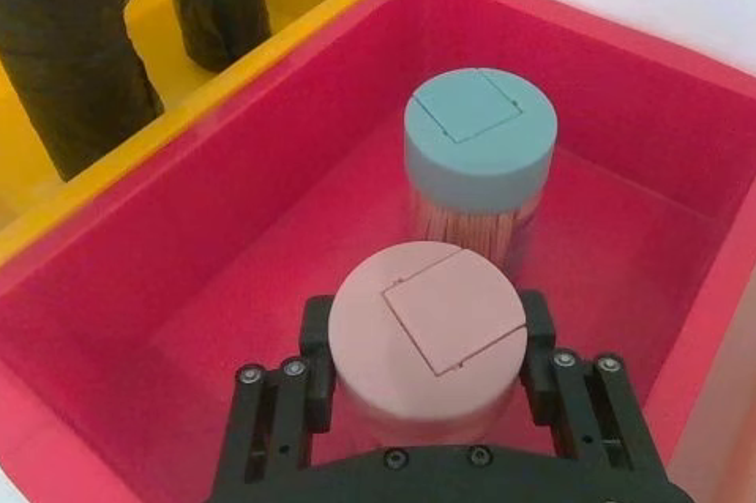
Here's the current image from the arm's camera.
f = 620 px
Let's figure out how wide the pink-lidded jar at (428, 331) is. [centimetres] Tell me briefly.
The width across the pink-lidded jar at (428, 331) works out to 4.7 cm.
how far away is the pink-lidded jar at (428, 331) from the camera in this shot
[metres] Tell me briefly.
Looking through the camera, the pink-lidded jar at (428, 331) is about 0.146 m away.
